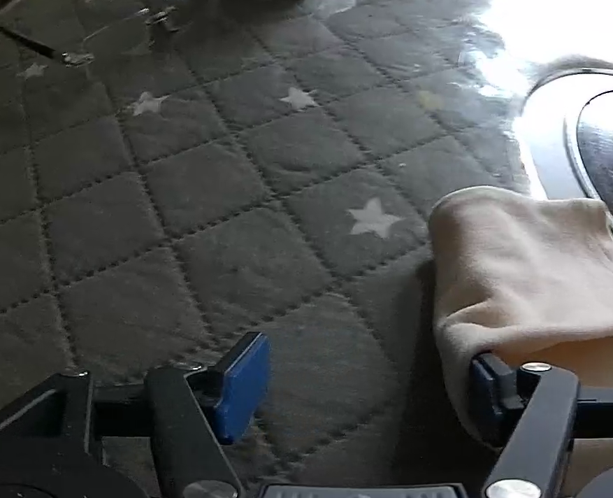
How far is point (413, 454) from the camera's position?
17.1cm

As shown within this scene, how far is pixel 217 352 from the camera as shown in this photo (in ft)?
0.642

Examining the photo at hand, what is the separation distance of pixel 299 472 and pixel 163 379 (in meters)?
0.087

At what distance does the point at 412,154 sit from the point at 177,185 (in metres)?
0.123

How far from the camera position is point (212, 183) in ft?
0.828

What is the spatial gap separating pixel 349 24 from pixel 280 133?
14.6 centimetres

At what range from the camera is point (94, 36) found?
0.349 meters

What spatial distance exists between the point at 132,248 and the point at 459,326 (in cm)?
14.5

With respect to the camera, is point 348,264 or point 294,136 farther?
point 294,136

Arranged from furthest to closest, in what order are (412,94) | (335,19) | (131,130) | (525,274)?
(335,19), (412,94), (131,130), (525,274)

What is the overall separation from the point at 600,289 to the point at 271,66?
0.239 m

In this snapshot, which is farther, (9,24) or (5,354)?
(9,24)

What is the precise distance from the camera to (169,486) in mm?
68

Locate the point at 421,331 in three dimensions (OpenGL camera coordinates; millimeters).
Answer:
(46, -33, -203)

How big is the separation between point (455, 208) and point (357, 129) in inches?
4.06

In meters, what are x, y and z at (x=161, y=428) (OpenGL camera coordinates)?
(-0.025, -0.030, -0.082)

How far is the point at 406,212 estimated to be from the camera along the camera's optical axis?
0.245 meters

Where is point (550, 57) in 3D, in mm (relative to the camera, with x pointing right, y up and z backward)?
(192, 152, -362)

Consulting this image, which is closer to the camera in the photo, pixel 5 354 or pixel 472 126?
pixel 5 354

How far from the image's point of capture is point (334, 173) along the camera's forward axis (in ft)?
0.854

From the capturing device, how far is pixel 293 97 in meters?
0.301

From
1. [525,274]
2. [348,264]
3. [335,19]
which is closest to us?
[525,274]

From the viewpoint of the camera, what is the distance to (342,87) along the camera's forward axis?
0.311 metres
